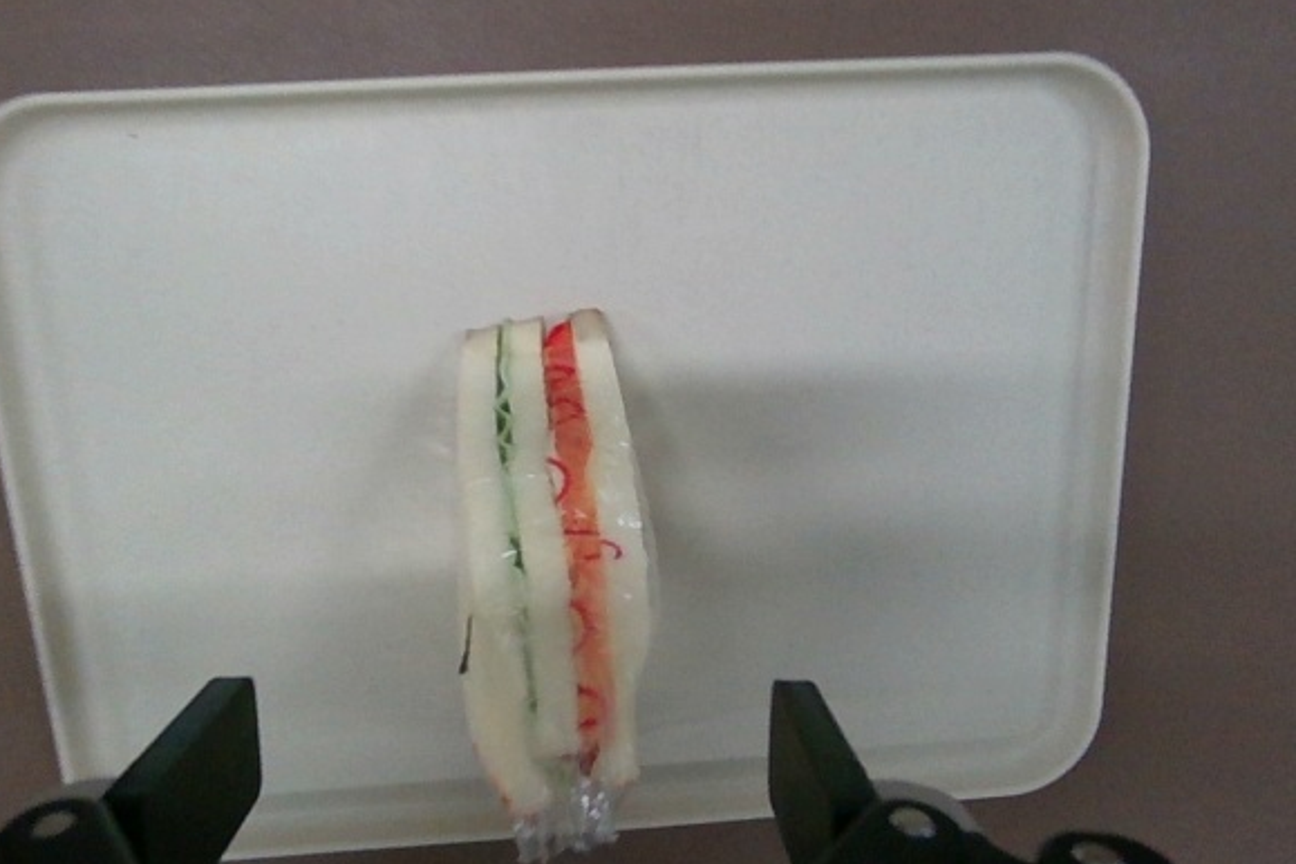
The sandwich: how wide? Report lengths in centimetres. Tell me briefly.
5.3 cm wide.
What length does the sandwich have? Report lengths in centimetres. Answer in a sentence.
It's 15.9 cm long.
Tell me the distance between the tray at (202,314) and the sandwich at (547,583). Report lengths in centimetres. Answer in a sentence.
I get 14.7 cm.
